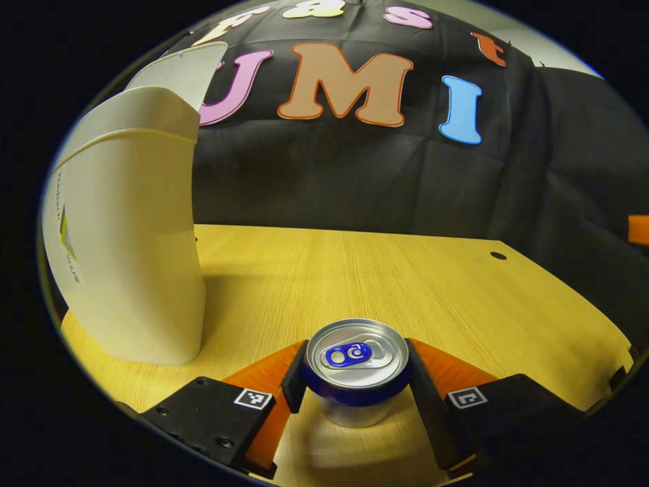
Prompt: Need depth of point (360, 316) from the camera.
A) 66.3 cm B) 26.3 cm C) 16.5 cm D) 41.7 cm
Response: B

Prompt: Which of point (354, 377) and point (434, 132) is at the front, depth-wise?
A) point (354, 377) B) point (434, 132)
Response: A

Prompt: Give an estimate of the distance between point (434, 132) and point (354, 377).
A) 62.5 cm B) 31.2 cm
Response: A

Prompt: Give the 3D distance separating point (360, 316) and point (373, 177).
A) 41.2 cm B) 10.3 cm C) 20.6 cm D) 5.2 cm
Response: A

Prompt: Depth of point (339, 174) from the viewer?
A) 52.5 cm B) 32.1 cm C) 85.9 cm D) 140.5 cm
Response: A

